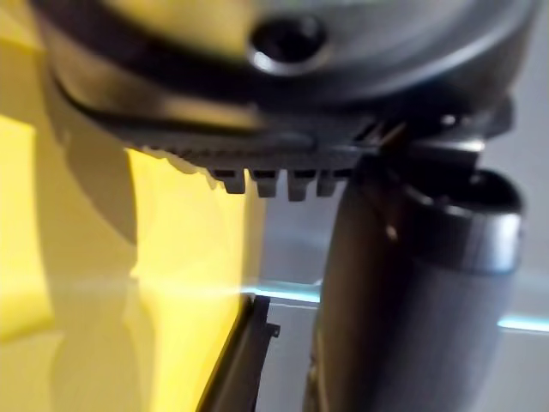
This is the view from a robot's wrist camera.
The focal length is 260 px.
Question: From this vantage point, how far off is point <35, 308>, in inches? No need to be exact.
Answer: That's 3 inches.

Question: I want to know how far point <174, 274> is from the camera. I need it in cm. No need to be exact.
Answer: Approximately 15 centimetres.

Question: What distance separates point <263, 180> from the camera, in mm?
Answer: Around 114 millimetres.

